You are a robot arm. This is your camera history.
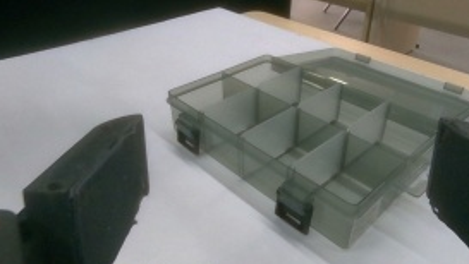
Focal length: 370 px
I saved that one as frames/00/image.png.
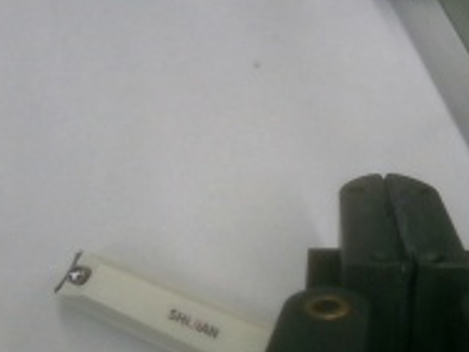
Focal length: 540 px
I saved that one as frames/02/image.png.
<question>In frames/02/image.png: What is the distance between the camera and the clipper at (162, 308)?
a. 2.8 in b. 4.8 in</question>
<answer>b</answer>
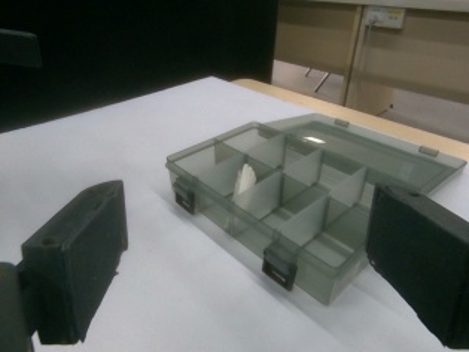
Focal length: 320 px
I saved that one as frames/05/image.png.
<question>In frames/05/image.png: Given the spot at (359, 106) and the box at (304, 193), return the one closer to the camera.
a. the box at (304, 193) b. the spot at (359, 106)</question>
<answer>a</answer>
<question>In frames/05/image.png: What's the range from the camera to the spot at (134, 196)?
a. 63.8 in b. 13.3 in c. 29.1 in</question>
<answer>b</answer>
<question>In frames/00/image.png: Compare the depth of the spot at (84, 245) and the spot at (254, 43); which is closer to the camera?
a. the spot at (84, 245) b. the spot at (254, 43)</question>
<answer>a</answer>
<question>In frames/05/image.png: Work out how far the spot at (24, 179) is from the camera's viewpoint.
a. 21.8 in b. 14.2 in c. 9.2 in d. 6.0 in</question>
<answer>b</answer>
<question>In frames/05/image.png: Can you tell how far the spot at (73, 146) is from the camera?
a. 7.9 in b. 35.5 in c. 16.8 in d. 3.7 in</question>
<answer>c</answer>
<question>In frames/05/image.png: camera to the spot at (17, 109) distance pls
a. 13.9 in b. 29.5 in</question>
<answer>b</answer>
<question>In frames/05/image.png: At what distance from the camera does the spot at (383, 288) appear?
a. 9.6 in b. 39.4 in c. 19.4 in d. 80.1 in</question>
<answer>a</answer>
